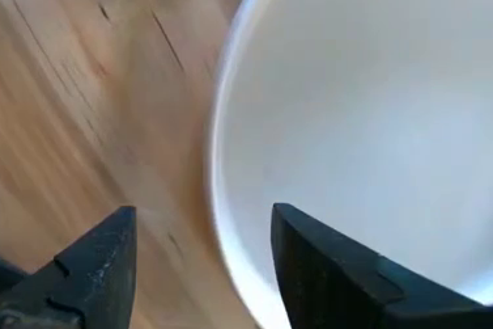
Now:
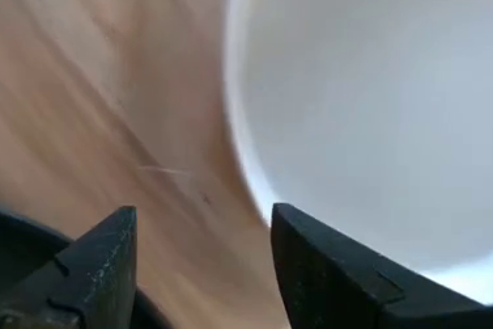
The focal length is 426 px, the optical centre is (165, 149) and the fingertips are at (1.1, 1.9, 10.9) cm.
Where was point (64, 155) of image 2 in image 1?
[37, 187]
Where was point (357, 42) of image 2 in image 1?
[336, 102]
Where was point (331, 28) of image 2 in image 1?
[315, 86]
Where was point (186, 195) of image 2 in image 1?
[153, 235]
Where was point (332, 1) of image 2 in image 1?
[319, 62]
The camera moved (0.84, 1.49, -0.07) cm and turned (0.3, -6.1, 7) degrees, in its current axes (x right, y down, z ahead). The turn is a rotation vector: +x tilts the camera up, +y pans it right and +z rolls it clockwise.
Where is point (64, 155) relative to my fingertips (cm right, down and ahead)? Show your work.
Match in image 1: (37, 187)
Lens distortion: small
Corrected for the turn = (37, 187) rotated by (-0.3, 6.1, -7) degrees = (90, 200)
Disparity in y = 200 - 155 = 45 px
Pixels from centre = 200 - 149 = 51 px
Depth = (focal length * move down - pixels from centre * move ahead) / disparity = (426 * 1.49 - 51 * (-0.07)) / 45 = (634.74 - (-3.57)) / 45 = 638.31 / 45 = 14.2 cm
Right of the camera = (x - centre x) * depth / focal length = (64 - 165) * 14.2 / 426 = -3.4 cm
Down from the camera = (y - centre y) * depth / focal length = (155 - 149) * 14.2 / 426 = 0.2 cm
From the fingertips = (right, down, depth) - fingertips = (-3.4, 0.2, 14.2) - (1.1, 1.9, 10.9) = (-4.5, -1.7, 3.3) cm
Would closing now pinch that exact spot? no
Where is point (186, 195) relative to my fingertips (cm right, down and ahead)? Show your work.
Match in image 1: (153, 235)
Lens distortion: small
Corrected for the turn = (153, 235) rotated by (-0.3, 6.1, -7) degrees = (209, 236)
Disparity in y = 236 - 195 = 41 px
Pixels from centre = 236 - 149 = 87 px
Depth = (focal length * move down - pixels from centre * move ahead) / disparity = (426 * 1.49 - 87 * (-0.07)) / 41 = (634.74 - (-6.09)) / 41 = 640.83 / 41 = 15.6 cm
Right of the camera = (x - centre x) * depth / focal length = (186 - 165) * 15.6 / 426 = 0.8 cm
Down from the camera = (y - centre y) * depth / focal length = (195 - 149) * 15.6 / 426 = 1.7 cm
From the fingertips = (right, down, depth) - fingertips = (0.8, 1.7, 15.6) - (1.1, 1.9, 10.9) = (-0.3, -0.2, 4.7) cm
Would closing now pinch that exact spot? no
